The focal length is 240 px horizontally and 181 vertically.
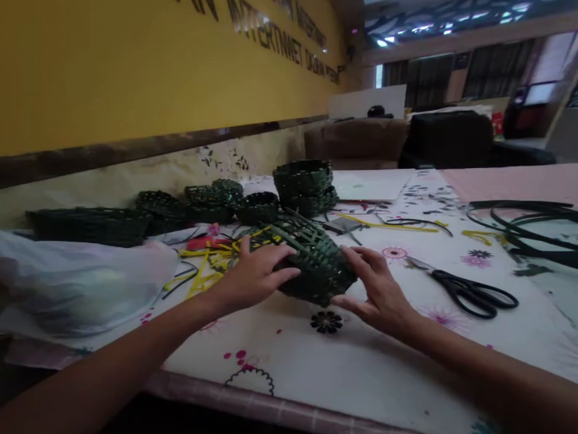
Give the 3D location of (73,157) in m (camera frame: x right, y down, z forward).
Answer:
(-1.644, -0.595, 1.908)

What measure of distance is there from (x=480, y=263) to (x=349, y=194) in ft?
1.72

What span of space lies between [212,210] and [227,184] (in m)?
0.29

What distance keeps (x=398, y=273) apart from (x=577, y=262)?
332 mm

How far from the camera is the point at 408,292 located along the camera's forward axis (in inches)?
15.83

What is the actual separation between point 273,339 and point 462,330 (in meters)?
0.28

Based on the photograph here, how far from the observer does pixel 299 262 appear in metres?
0.32

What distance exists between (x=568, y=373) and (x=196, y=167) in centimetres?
116.2

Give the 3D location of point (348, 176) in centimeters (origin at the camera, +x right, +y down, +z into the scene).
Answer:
(27.8, -24.4, 110.6)

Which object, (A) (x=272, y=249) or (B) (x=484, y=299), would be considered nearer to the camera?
(A) (x=272, y=249)

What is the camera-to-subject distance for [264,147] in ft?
5.07

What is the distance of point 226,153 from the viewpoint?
1.18m

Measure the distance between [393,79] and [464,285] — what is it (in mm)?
5557

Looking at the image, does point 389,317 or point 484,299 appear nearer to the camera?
point 389,317

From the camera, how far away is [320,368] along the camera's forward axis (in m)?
0.29

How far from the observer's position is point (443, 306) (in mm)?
360

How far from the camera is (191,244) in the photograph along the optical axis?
0.69 meters

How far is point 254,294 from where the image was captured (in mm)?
258

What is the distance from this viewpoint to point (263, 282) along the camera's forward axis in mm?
267

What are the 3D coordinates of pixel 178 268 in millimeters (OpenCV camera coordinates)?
(-268, 168, 575)
